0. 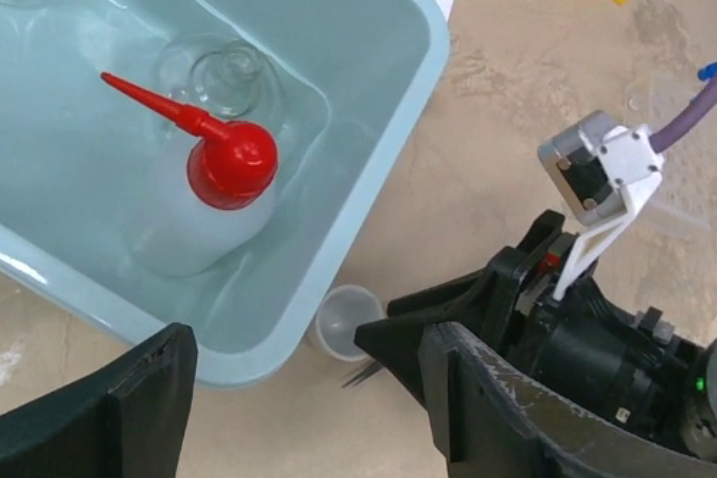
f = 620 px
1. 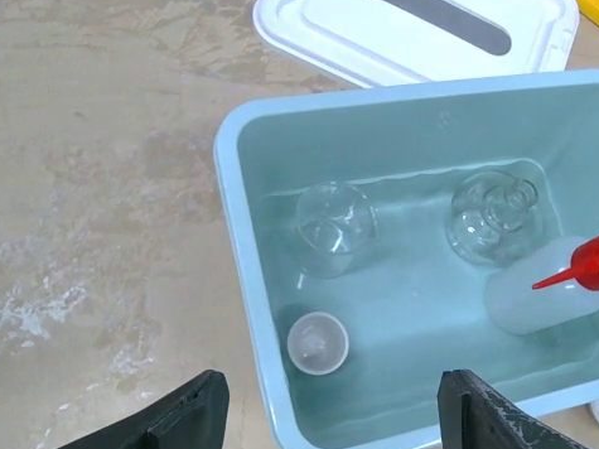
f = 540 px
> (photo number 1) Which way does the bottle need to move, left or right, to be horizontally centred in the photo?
left
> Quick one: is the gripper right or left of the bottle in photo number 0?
right
